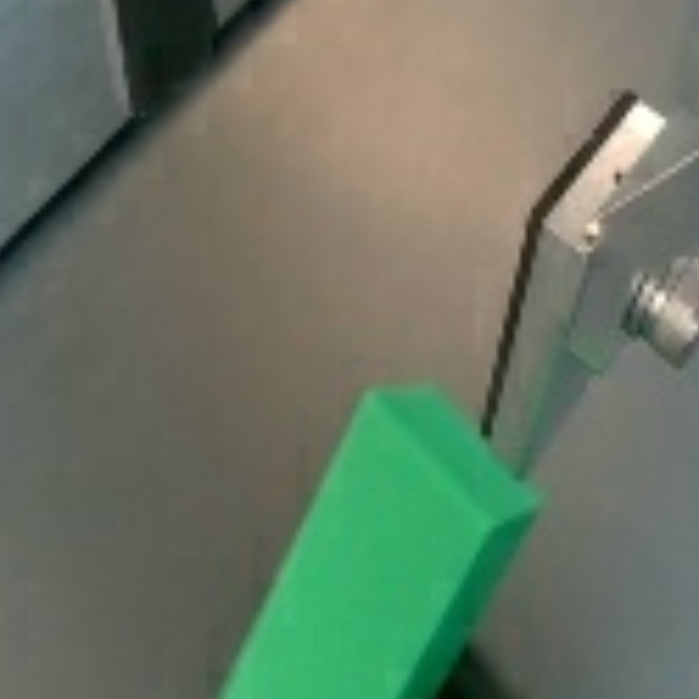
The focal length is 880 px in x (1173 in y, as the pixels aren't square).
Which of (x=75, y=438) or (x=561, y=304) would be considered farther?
(x=75, y=438)

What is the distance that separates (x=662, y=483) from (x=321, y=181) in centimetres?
13.2

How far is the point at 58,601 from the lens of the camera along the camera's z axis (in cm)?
24.6

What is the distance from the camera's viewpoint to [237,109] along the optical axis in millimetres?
319

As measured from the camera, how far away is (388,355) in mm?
275

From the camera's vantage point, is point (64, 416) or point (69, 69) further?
point (69, 69)

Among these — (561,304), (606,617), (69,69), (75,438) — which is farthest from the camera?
(69,69)

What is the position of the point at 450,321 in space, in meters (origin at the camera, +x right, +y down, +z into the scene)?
(0.031, -0.006, 0.278)

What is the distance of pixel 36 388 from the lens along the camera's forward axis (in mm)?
276

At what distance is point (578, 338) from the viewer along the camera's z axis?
0.122 meters

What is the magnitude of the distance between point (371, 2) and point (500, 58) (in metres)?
0.052

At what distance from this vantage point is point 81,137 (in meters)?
0.302

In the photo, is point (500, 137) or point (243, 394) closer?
point (243, 394)

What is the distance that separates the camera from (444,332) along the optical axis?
0.908 feet

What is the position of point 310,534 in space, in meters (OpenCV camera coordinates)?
(-0.008, 0.027, 0.168)

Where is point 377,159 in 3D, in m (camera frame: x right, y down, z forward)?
(0.009, -0.049, 0.306)

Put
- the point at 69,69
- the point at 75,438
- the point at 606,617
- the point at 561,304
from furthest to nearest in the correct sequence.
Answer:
the point at 69,69, the point at 75,438, the point at 606,617, the point at 561,304

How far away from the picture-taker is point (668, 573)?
0.796 feet

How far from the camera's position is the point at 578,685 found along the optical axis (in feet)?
0.760

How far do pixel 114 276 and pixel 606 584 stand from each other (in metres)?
0.171

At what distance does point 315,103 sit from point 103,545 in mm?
141

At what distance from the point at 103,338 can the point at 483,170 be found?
13.4 cm

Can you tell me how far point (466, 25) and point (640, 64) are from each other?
2.42 inches
